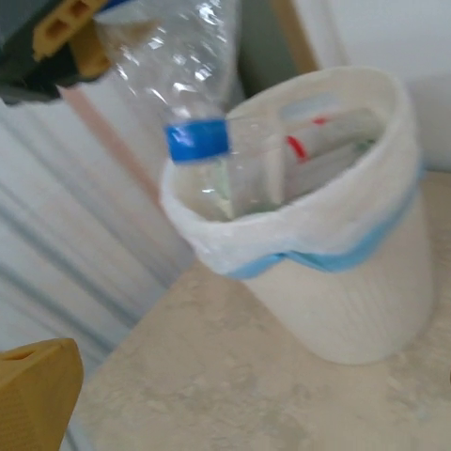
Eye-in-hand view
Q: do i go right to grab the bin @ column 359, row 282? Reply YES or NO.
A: YES
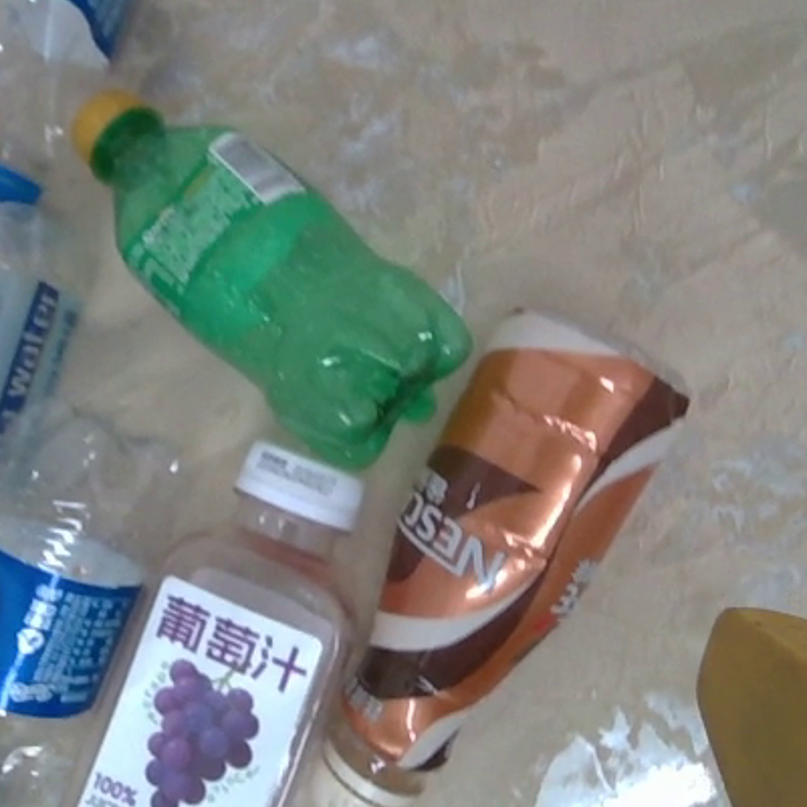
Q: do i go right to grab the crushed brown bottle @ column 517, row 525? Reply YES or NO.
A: YES
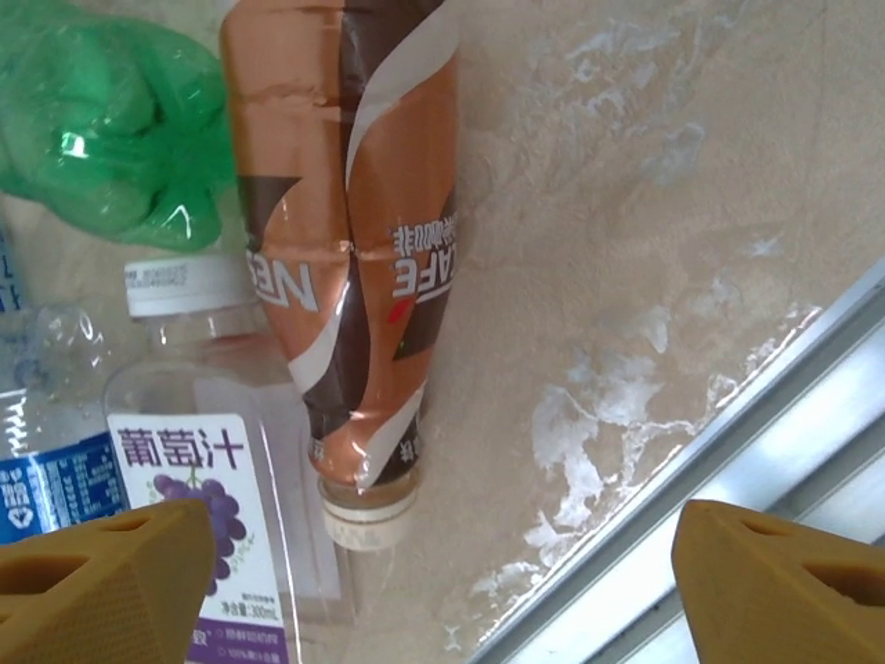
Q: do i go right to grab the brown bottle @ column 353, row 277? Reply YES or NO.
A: NO
